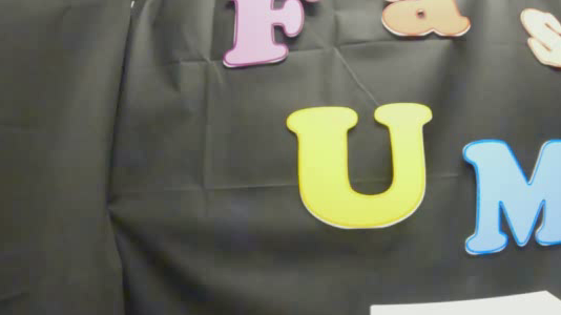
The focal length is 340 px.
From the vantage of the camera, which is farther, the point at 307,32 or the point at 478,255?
the point at 307,32

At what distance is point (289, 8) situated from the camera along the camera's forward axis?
36.42 inches

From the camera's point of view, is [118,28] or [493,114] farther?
[118,28]

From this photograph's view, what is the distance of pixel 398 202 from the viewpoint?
0.737 meters

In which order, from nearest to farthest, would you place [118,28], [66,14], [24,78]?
1. [24,78]
2. [66,14]
3. [118,28]

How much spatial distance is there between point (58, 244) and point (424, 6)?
1224 mm

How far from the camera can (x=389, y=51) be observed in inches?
33.16

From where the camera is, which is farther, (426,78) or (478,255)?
(426,78)

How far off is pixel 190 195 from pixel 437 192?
2.005 feet

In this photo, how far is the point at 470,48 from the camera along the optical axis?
79.3cm

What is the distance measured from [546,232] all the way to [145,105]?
1177 mm

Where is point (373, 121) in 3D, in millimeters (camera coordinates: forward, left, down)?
(811, -229, -106)

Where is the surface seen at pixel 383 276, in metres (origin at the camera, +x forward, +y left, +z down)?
(0.712, -0.242, 0.313)

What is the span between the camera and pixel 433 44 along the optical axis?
0.821 metres

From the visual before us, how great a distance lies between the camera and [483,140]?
74.6 cm

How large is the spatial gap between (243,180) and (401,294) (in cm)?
49.9

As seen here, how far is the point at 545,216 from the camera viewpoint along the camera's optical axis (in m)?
0.671

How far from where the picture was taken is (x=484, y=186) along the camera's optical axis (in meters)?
0.726

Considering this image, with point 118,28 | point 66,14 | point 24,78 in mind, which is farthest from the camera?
point 118,28

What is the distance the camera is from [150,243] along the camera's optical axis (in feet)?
2.678

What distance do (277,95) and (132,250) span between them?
0.613 m

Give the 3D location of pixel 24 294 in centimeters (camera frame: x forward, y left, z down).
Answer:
(52.2, 57.5, 31.3)

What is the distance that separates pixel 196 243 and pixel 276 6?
2.657ft
